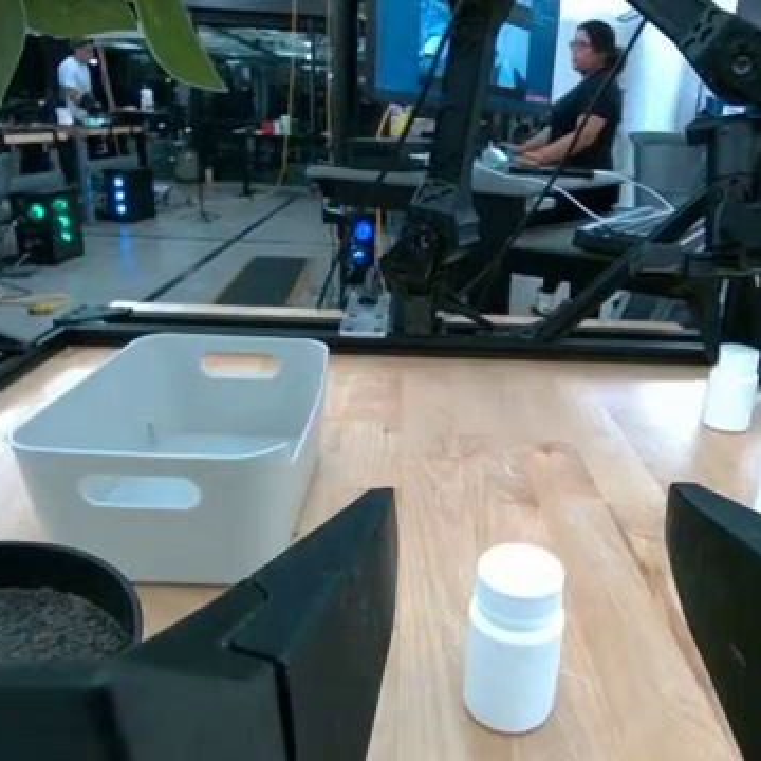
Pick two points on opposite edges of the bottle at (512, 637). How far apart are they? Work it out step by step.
Real size ≈ 4.0 cm
Opposite edges: (467, 633), (562, 642)
Size in pixels = √((562 - 467)² + (642 - 633)²) = 95 px
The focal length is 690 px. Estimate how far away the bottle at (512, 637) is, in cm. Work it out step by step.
Depth = focal length × real size / size in pixels = 690 × 4.0 / 95 = 29.1 cm
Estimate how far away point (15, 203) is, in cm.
390.2
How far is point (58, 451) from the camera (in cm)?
33.4
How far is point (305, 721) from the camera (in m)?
0.063
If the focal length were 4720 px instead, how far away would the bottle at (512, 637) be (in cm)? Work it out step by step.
Depth = focal length × real size / size in pixels = 4720 × 4.0 / 95 = 198.7 cm
